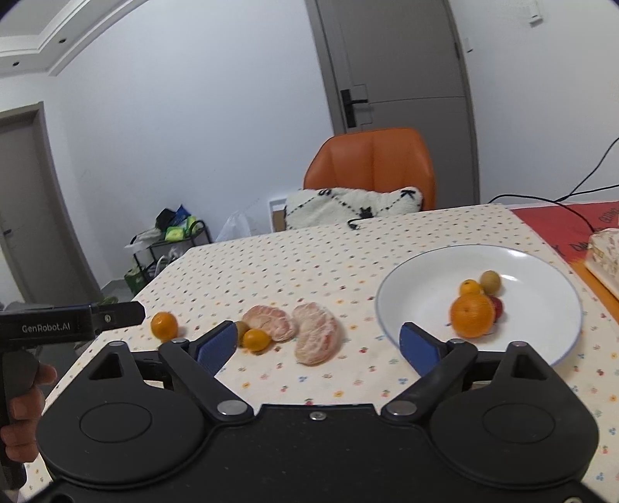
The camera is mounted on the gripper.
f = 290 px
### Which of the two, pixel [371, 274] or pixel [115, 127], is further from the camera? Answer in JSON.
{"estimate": "pixel [115, 127]"}

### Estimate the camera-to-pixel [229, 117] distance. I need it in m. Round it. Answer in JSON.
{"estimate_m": 1.6}

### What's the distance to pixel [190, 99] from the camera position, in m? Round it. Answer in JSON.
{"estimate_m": 1.6}

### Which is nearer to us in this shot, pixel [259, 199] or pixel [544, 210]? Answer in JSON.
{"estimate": "pixel [544, 210]"}

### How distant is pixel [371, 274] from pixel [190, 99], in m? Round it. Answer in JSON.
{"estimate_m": 1.8}

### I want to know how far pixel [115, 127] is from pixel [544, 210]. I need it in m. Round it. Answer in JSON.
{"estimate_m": 2.5}

